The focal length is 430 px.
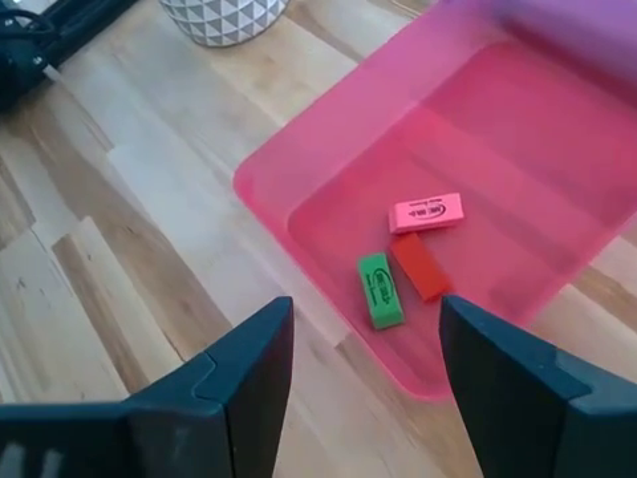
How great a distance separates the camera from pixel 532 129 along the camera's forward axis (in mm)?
308

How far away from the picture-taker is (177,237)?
361 millimetres

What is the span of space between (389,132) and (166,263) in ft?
0.68

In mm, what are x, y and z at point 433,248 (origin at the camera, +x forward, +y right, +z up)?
(295, 79, -7)

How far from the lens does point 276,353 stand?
82 mm

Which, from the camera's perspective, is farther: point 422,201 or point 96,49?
point 96,49

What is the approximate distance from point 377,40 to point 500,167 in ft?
0.56

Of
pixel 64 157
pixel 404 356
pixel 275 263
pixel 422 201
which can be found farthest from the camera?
pixel 64 157

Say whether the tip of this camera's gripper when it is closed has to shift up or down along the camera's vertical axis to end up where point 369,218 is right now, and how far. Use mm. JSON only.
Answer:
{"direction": "up", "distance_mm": 34}

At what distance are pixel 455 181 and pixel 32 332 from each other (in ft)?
1.19

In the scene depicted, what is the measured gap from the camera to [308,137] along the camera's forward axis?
30.0cm

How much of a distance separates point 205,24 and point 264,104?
10.4 centimetres

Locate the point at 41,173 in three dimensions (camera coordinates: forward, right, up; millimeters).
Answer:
(443, -280, 67)

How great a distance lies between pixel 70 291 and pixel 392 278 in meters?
0.27

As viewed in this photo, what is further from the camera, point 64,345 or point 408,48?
point 64,345

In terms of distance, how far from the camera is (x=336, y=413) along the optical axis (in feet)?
0.88

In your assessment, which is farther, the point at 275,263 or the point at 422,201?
the point at 275,263

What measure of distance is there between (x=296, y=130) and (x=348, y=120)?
0.149 ft

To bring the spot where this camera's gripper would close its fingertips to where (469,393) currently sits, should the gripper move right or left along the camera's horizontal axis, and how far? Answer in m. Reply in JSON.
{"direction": "right", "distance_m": 0.017}

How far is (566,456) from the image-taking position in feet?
0.19

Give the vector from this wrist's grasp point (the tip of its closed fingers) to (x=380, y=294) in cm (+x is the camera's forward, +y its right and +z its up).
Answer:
(17.3, 2.7, -1.7)

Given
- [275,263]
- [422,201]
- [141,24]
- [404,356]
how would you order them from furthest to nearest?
1. [141,24]
2. [275,263]
3. [422,201]
4. [404,356]

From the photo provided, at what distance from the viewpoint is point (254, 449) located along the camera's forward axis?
0.07 meters

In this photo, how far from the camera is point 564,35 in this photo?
1.010 ft

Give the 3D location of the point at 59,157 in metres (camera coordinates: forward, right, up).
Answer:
(0.444, -0.264, 0.083)

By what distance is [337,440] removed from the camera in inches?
10.35

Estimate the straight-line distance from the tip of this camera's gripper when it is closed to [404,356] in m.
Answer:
0.18
